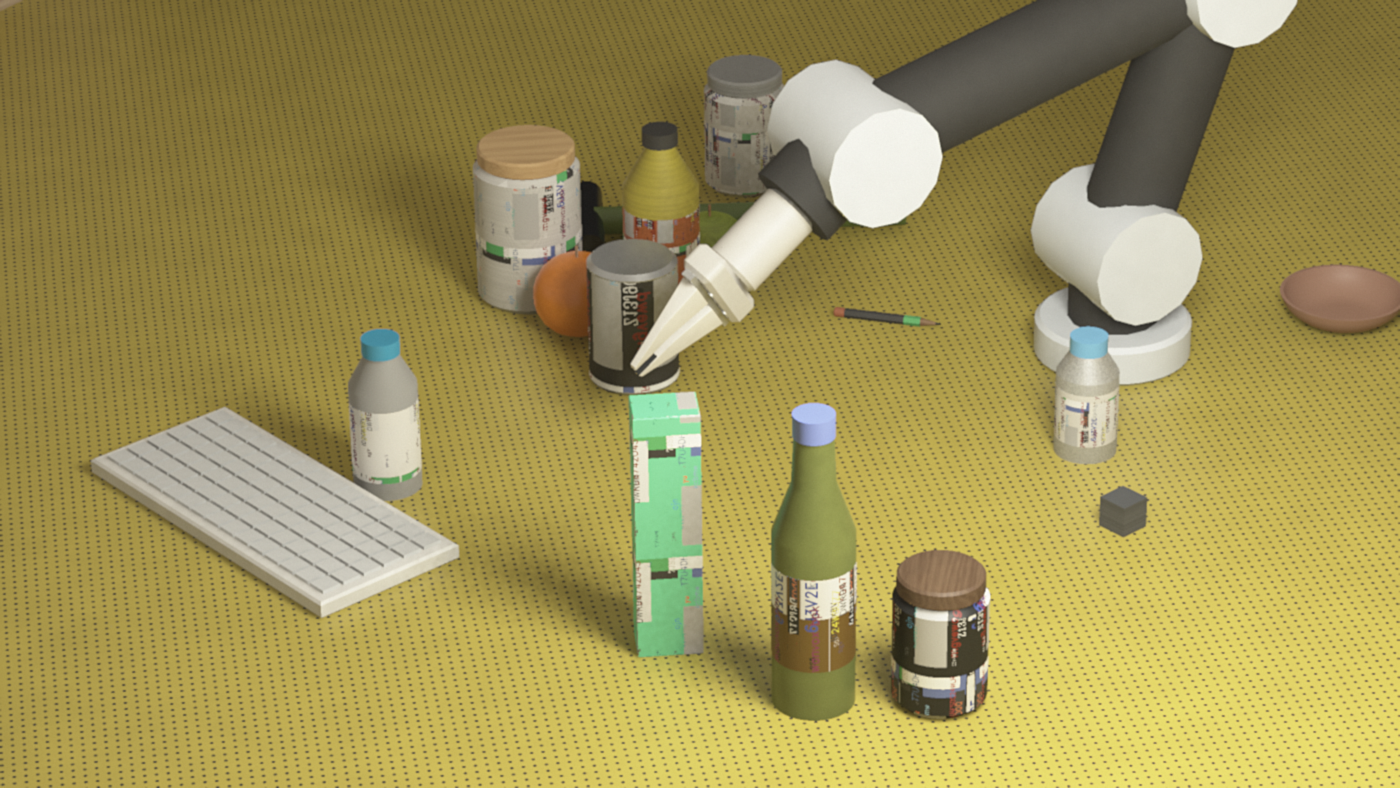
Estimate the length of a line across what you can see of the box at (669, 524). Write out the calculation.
True size: about 5.0 cm
Edges: (631, 525), (701, 524)
Size in pixels = sqrt((701 - 631)^2 + (525 - 524)^2) = 70 px
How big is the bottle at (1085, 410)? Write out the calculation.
True size: about 10.9 cm
Edges: (1084, 463), (1089, 327)
Size in pixels = sqrt((1089 - 1084)^2 + (463 - 327)^2) = 136 px
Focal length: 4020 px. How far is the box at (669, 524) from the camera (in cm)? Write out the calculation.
Distance = focal length * true size / size in pixels = 4020 * 5.0 / 70 = 287.1 cm
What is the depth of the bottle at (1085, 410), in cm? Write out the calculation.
Distance = focal length * true size / size in pixels = 4020 * 10.9 / 136 = 322.2 cm
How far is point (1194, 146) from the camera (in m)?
3.240
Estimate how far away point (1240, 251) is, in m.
3.502
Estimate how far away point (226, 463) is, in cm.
315.5
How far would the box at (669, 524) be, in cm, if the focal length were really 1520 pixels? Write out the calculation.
Distance = focal length * true size / size in pixels = 1520 * 5.0 / 70 = 108.6 cm
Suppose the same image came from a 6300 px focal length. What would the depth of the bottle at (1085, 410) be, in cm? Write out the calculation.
Distance = focal length * true size / size in pixels = 6300 * 10.9 / 136 = 504.9 cm
